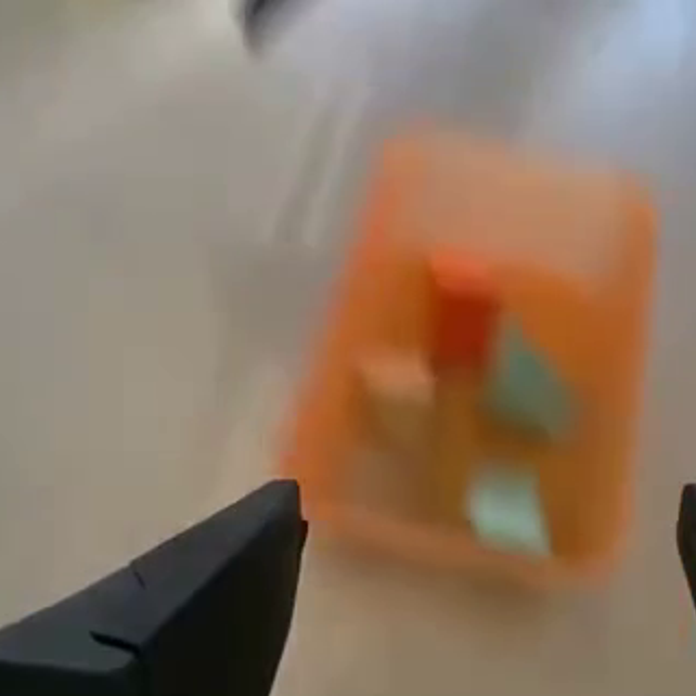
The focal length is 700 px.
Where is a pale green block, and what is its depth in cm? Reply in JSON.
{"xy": [504, 512], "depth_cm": 28.2}
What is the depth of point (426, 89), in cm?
42.8
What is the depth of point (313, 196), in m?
0.386
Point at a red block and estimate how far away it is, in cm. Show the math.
Location: (460, 278)
Edges: (432, 311), (497, 311)
Span in the image = 497 - 432 = 65 px
Actual span: about 3.1 cm
Depth = focal length * actual span / span in the image = 700 * 3.1 / 65 = 33.4 cm
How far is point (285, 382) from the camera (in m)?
0.337
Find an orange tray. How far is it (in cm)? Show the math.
Location: (558, 220)
Edges: (437, 562), (539, 161)
Span in the image = sqrt((539 - 437)^2 + (562 - 161)^2) = 414 px
Actual span: about 19.0 cm
Depth = focal length * actual span / span in the image = 700 * 19.0 / 414 = 32.1 cm
